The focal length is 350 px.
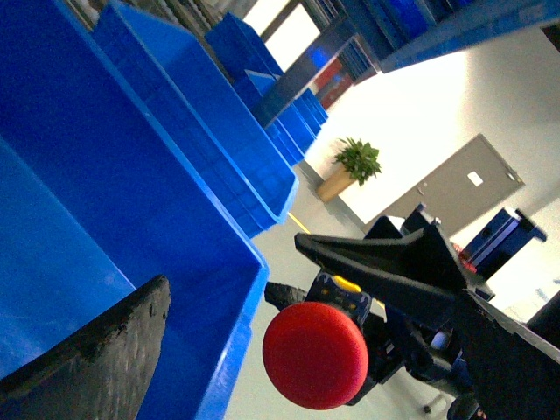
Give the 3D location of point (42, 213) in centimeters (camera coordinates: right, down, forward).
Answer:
(-28.2, -0.1, 41.0)

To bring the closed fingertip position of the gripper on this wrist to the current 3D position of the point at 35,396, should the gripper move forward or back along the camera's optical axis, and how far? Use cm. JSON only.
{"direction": "back", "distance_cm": 4.4}

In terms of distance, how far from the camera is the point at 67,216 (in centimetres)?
43.6

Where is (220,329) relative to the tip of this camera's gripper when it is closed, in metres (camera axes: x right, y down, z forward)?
(-0.066, 0.089, 0.236)

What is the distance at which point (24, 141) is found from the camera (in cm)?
41.5

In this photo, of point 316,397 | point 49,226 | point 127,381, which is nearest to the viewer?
point 127,381

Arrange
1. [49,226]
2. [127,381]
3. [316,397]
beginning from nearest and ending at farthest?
[127,381] < [316,397] < [49,226]

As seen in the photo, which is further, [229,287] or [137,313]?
[229,287]

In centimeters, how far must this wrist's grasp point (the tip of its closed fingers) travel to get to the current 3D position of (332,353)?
7.6

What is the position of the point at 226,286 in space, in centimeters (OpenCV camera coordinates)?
(-6.7, 8.9, 43.4)

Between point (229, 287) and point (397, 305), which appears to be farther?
point (229, 287)

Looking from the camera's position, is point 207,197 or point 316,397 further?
point 207,197

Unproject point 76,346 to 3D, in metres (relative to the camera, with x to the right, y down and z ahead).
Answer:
(-0.041, 0.026, 0.069)

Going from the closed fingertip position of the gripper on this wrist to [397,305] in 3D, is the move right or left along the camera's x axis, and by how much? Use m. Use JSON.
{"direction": "right", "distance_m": 0.052}

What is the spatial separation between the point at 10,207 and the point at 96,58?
0.623 feet

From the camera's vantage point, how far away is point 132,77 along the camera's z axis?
1.775ft

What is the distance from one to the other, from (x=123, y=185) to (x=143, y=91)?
202 mm

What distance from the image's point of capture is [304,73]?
0.956 m

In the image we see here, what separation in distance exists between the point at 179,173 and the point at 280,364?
0.965ft

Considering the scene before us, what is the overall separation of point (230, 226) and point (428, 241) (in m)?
0.267

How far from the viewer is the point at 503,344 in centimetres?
8.0

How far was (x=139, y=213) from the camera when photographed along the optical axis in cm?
43.1

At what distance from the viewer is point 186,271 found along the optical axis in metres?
0.452

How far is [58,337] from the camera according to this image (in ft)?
1.150

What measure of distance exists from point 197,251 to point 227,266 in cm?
4.3

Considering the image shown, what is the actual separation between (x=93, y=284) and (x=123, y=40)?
0.369 m

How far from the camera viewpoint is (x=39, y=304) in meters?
0.355
